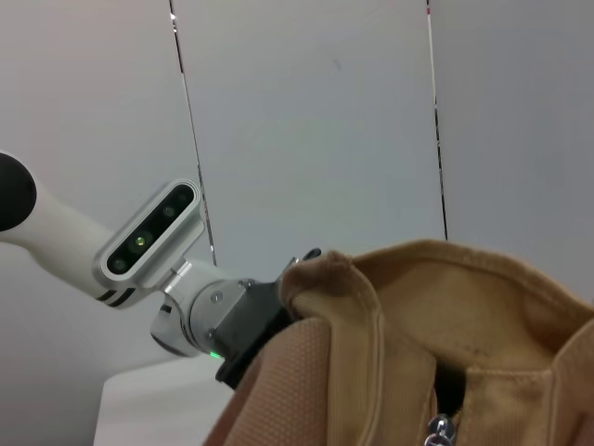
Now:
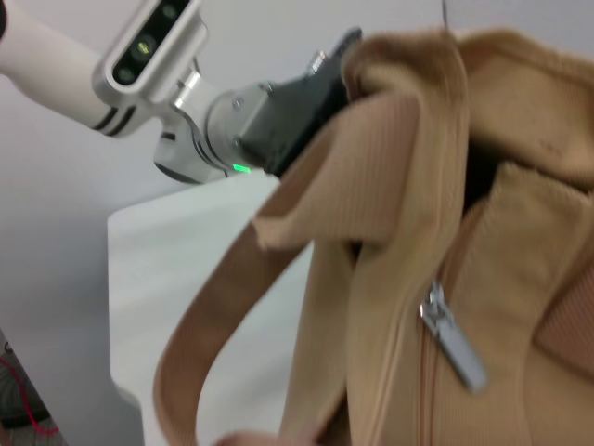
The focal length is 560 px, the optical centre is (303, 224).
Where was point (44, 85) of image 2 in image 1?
[52, 263]
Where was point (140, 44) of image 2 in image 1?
[138, 238]
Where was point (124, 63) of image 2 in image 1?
[119, 255]
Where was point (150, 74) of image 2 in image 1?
[143, 265]
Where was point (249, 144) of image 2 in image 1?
[220, 338]
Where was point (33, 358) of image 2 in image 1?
out of view
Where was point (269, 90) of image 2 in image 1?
[248, 287]
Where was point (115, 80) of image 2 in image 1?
[109, 269]
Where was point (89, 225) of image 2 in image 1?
[83, 388]
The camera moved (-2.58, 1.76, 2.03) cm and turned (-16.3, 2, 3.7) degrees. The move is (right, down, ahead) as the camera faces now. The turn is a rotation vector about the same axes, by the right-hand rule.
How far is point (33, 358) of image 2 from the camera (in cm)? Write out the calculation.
In image 1: out of view, so can't triangulate
Depth by eye ~ 87.5 cm
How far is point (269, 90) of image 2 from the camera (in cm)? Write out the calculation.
In image 1: (248, 287)
Lens distortion: small
Corrected for the turn = (248, 287) rotated by (16.3, -2, -3.7) degrees = (227, 131)
Disparity in x = 227 - 269 = -42 px
Pixels from centre = 227 - 303 = -76 px
Depth = (focal length * move right - pixels from centre * move ahead) / disparity = (560 * (-2.58) - (-76) * 2.03) / (-42) = (-1444.8 - (-154.28)) / (-42) = -1290.52 / (-42) = 30.7 cm
